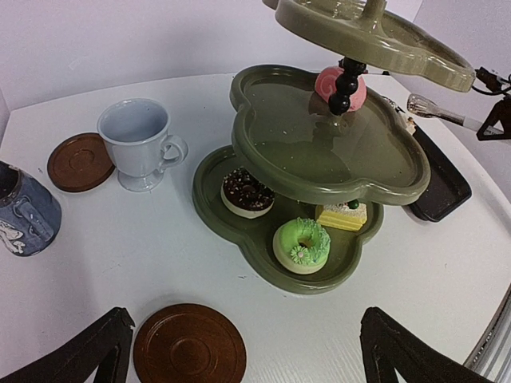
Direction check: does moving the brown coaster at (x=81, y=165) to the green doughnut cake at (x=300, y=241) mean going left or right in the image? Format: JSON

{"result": "right"}

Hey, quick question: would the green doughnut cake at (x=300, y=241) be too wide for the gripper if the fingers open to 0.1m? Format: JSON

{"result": false}

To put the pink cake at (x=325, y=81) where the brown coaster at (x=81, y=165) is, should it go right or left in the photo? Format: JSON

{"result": "left"}

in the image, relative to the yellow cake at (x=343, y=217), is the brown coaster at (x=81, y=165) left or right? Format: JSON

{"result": "left"}

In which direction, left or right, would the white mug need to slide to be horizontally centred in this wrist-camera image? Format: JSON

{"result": "right"}

